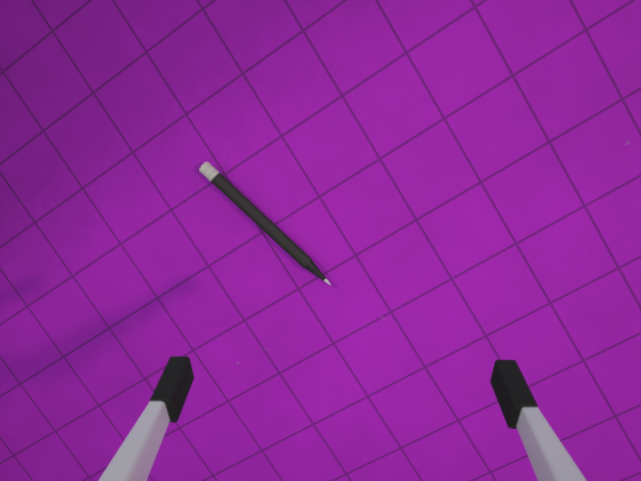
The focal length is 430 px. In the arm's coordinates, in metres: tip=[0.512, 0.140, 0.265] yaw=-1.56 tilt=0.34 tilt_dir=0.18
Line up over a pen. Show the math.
Pen: pixel (260, 219)
Going straight down, the gripper lands at: (354, 250)
Offset right in the image ≈ -0.067 m
Offset up in the image ≈ 0.024 m
Image right, in the arm's axes = (cos(yaw), sin(yaw)) = (cos(-1.56), sin(-1.56)) = (0.011, -1.000)
Image up, in the arm's axes = (-sin(yaw), cos(yaw)) = (1.000, 0.011)
Move = offset right * image right + offset up * image up = -0.067 * (0.011, -1.000) + 0.024 * (1.000, 0.011) = (0.023, 0.067) m
Target = tip + move = (0.512, 0.140) + (0.023, 0.067) = (0.535, 0.207) m
Distance to move = sqrt(0.023^2 + 0.067^2) = 0.071 m
Lined up before the move (within 0.02 m)? 0.071 >= 0.02, so no
